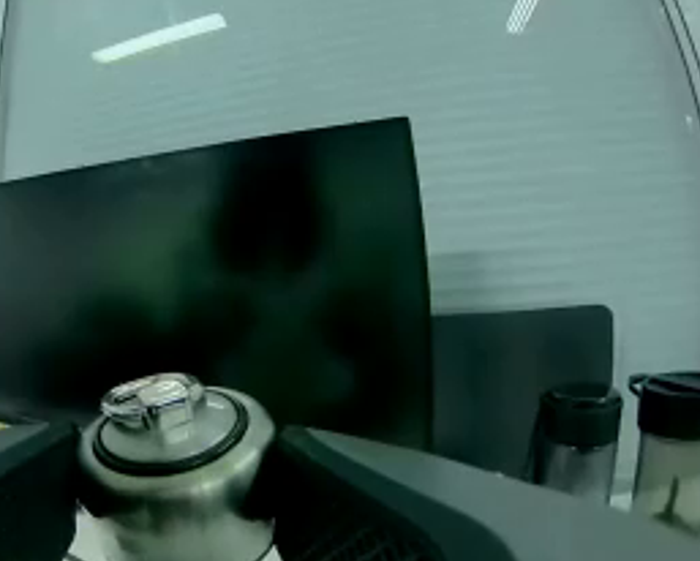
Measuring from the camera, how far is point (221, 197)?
427mm

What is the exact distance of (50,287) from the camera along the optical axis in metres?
0.426

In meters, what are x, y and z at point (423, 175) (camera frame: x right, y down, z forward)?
(0.103, -0.139, 0.575)

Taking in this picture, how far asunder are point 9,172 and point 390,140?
0.721 m

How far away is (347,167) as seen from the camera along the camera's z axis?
0.428 meters

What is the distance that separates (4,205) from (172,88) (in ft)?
1.097

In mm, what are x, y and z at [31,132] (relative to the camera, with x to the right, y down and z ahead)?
(-596, -287, 590)

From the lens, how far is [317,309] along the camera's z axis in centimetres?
42.6

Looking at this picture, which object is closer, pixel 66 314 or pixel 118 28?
pixel 66 314

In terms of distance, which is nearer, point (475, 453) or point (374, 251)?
point (374, 251)

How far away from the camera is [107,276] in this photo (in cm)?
42.7

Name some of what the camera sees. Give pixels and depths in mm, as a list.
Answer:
- lid (175, 431): 87 mm

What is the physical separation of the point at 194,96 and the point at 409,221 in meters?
0.404

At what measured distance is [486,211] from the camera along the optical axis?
57.1 centimetres

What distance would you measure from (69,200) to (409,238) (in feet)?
1.351

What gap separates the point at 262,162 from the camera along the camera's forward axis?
0.428 meters

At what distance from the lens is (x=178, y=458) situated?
81mm

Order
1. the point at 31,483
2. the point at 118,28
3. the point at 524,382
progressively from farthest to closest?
the point at 118,28, the point at 524,382, the point at 31,483
